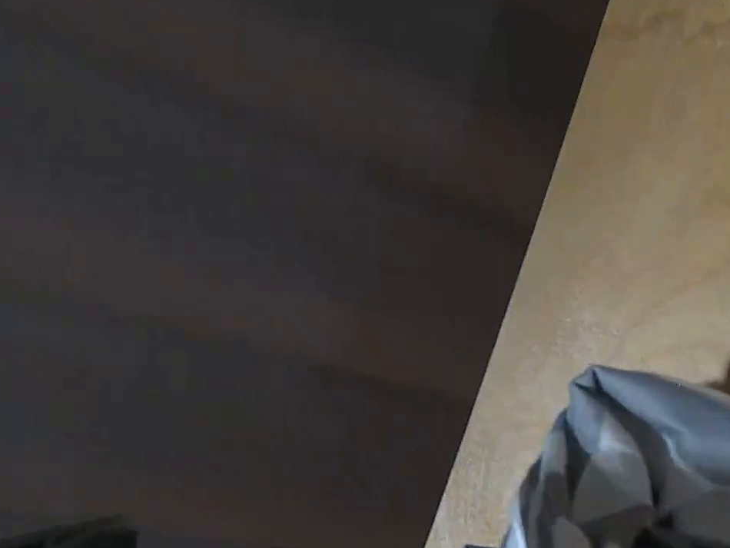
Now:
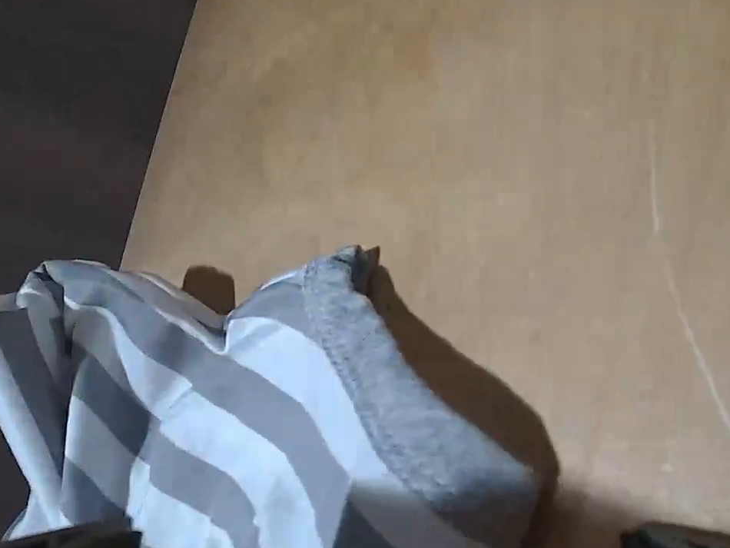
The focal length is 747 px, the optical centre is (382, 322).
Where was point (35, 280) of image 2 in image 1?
[597, 411]
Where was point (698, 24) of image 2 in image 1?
out of view
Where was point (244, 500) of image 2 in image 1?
out of view
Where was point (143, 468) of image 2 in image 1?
out of view
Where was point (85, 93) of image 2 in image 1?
out of view
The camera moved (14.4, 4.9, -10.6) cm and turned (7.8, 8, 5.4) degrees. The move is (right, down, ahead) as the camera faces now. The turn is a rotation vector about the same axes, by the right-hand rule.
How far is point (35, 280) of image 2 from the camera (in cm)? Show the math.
In image 1: (597, 411)
Lens distortion: too large to triangulate
Depth ≈ 25.3 cm
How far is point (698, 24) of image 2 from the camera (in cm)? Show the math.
In image 1: out of view, so can't triangulate
Depth ≈ 13.8 cm
